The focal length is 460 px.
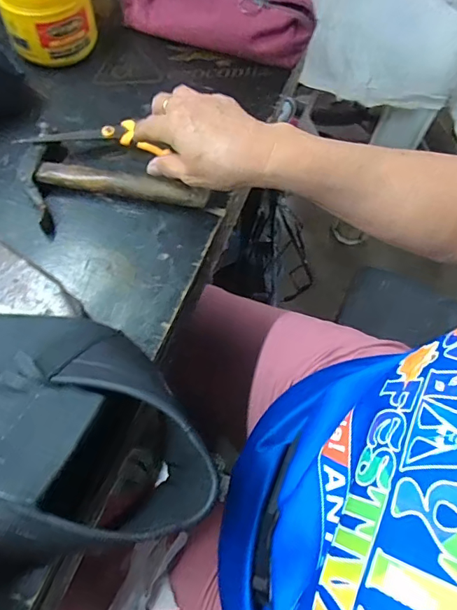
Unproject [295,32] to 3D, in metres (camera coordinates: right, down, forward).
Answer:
(0.074, -0.302, 0.503)

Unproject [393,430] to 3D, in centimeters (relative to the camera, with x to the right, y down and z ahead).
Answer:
(8.4, 6.4, 24.1)

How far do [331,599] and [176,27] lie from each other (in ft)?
1.846

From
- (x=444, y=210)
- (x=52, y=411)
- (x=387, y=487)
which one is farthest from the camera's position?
(x=444, y=210)

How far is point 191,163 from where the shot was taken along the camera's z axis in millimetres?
371

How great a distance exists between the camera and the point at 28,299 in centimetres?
38.5

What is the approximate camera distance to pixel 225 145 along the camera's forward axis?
14.14 inches

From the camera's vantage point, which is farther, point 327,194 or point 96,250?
point 96,250

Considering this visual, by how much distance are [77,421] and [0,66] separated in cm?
36.0

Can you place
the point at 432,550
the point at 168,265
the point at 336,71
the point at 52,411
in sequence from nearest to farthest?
1. the point at 432,550
2. the point at 52,411
3. the point at 168,265
4. the point at 336,71

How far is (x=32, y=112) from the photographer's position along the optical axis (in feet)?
1.623

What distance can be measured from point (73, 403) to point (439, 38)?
909 millimetres

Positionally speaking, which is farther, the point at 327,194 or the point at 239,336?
the point at 239,336

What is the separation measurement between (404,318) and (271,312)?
0.703ft

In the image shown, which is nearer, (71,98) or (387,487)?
(387,487)

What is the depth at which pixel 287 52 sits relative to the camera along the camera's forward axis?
0.522m

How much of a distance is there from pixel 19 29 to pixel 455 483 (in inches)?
22.19

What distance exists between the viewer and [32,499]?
265 mm

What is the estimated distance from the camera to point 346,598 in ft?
0.698

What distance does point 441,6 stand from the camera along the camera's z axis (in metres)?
0.821

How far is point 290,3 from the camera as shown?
49.6cm

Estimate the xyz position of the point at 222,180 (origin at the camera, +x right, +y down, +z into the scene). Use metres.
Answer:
(-0.005, -0.102, 0.372)

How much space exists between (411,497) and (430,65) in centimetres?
89.2
